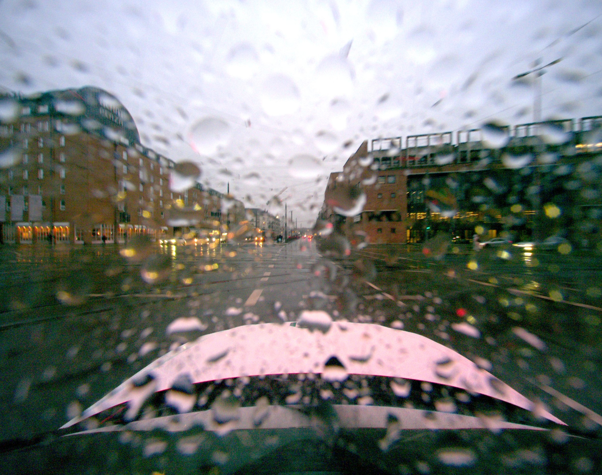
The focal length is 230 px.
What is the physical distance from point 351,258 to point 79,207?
48248 mm

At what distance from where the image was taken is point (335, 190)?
2756 inches

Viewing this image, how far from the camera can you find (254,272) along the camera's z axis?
957 cm

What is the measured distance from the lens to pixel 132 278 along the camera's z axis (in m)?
8.32

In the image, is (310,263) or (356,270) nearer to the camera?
(356,270)

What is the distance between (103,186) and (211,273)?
1873 inches

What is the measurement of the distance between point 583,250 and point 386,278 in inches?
899

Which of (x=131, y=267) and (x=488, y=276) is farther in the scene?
(x=131, y=267)

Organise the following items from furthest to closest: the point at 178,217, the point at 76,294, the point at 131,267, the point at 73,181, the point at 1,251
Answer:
1. the point at 178,217
2. the point at 73,181
3. the point at 1,251
4. the point at 131,267
5. the point at 76,294

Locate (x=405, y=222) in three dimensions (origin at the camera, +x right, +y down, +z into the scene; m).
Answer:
(18.63, -2.61, 41.88)

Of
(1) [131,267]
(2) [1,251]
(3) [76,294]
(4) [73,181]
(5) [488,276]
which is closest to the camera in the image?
(3) [76,294]

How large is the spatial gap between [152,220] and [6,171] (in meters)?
23.3

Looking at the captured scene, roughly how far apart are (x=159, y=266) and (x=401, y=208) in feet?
132

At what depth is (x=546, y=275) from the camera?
848cm

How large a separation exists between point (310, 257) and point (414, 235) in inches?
1273

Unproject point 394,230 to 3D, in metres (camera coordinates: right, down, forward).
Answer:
(17.17, -1.01, 43.57)

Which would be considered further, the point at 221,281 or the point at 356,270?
the point at 356,270

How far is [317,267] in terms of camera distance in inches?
447

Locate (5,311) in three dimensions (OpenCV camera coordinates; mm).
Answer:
(-6467, 1609, 4858)

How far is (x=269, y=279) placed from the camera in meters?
8.24

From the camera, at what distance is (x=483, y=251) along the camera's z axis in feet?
60.0

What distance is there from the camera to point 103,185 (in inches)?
1641

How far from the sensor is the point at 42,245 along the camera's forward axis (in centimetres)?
3550
